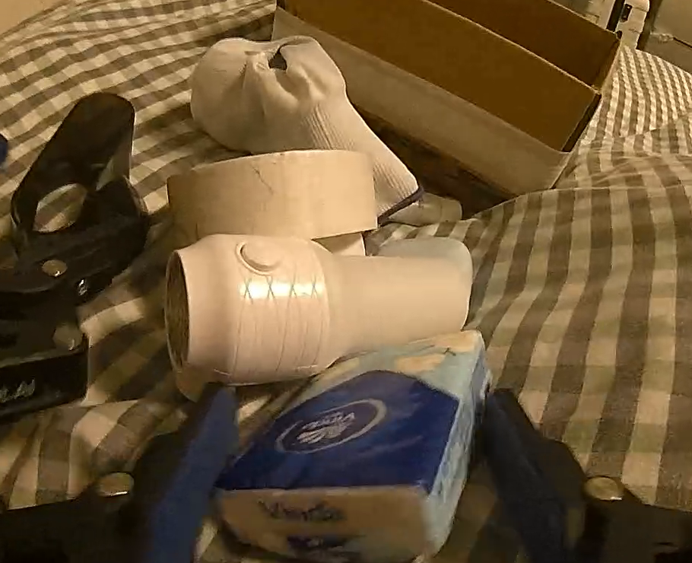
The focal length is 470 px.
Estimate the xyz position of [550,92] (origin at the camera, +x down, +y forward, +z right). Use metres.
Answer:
(-0.105, 0.228, 0.113)

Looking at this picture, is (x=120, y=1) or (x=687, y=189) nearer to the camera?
(x=687, y=189)

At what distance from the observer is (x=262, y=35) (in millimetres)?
361

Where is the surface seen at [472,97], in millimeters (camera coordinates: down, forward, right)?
(-109, 255, 74)

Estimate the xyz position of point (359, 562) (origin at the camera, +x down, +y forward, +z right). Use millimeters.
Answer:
(65, 94, 3)

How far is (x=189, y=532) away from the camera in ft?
0.260

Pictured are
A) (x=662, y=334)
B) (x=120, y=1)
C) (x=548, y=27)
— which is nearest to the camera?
(x=662, y=334)

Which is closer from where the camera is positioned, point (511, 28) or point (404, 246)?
point (404, 246)

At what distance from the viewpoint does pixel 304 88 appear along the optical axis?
0.218 m

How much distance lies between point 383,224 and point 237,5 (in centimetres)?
29.2

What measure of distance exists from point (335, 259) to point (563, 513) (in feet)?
0.378

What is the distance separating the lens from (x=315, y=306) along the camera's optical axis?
0.145m

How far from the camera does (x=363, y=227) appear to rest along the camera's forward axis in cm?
19.2

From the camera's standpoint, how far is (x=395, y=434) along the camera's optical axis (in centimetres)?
9.8

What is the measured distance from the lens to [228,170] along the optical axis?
0.531 feet

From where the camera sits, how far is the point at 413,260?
18.4cm

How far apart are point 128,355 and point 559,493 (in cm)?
15.6

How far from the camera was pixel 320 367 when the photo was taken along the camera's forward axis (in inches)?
5.88

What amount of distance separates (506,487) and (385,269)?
9.6 cm

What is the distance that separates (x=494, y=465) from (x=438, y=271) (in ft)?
0.311

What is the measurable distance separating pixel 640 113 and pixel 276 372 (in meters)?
0.508

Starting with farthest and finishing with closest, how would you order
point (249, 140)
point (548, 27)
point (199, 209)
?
point (548, 27)
point (249, 140)
point (199, 209)

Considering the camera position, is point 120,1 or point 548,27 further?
point 548,27
